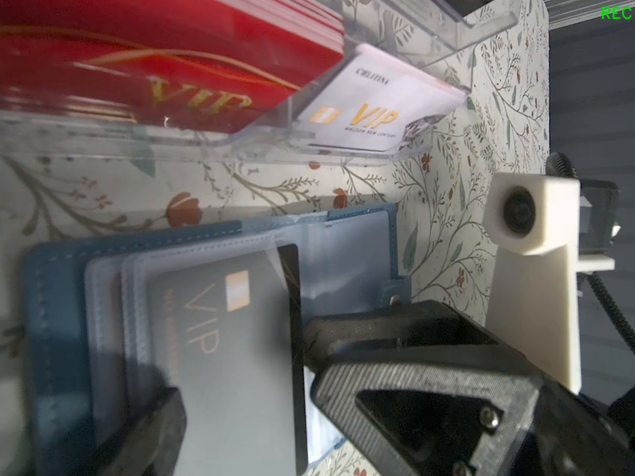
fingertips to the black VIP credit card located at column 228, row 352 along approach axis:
2 centimetres
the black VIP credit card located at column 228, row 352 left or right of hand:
Left
